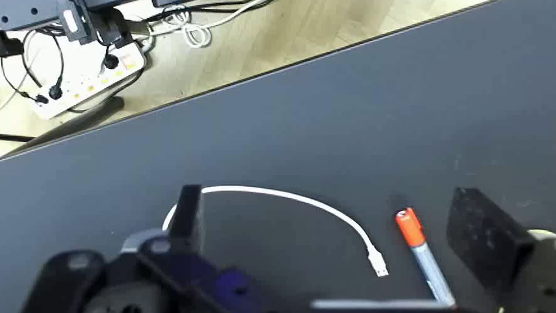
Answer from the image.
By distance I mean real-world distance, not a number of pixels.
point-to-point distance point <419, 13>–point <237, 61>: 0.60 m.
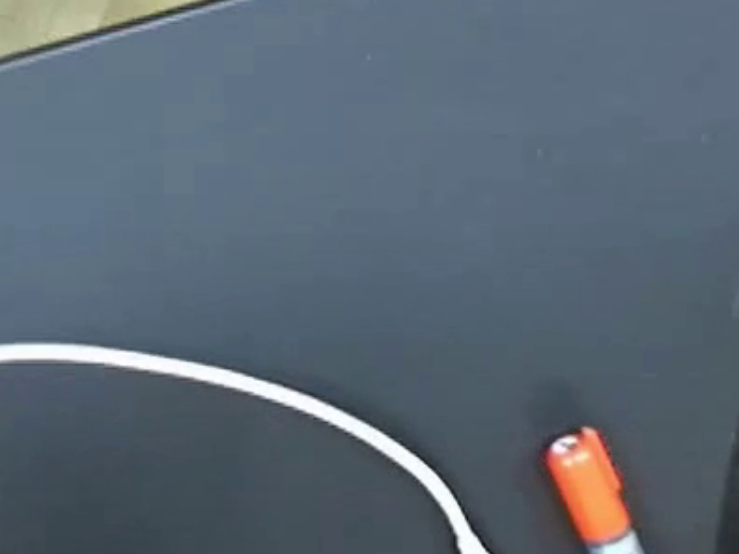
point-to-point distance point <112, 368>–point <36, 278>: 0.04 m.
